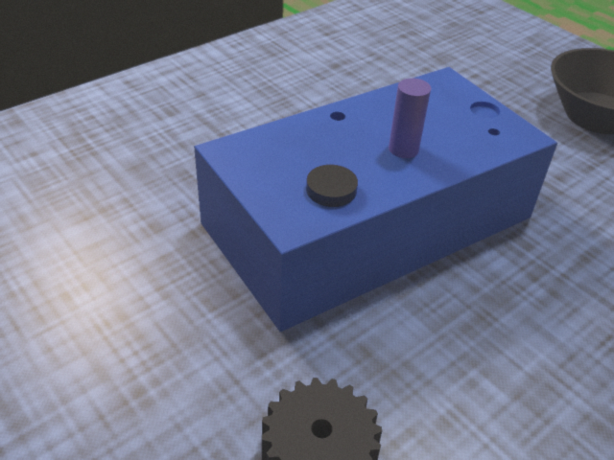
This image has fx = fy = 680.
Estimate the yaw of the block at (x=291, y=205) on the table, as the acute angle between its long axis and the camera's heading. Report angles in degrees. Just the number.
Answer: 56
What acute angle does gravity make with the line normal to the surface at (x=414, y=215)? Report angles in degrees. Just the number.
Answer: 90
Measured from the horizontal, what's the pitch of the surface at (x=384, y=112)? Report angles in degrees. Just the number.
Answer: 0
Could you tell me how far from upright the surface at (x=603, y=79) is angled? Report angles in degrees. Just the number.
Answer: 32
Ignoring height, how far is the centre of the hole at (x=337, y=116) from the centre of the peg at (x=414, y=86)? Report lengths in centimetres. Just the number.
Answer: 4.7
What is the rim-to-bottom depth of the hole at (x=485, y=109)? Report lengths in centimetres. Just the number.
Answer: 0.3
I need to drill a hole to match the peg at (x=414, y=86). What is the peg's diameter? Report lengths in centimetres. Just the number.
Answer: 1.7
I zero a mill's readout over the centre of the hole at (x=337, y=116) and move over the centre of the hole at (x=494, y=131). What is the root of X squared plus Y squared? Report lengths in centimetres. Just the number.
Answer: 9.1
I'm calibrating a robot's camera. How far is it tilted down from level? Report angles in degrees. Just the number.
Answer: 43
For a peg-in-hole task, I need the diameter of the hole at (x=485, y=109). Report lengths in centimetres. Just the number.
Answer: 1.8
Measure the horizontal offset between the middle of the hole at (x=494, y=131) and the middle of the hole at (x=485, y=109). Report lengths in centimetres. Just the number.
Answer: 2.3
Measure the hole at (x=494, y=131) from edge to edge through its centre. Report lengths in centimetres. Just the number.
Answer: 0.7
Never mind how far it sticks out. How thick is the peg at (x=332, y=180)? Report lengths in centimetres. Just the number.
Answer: 2.6
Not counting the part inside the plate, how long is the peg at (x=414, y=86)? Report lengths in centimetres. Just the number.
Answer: 4.0
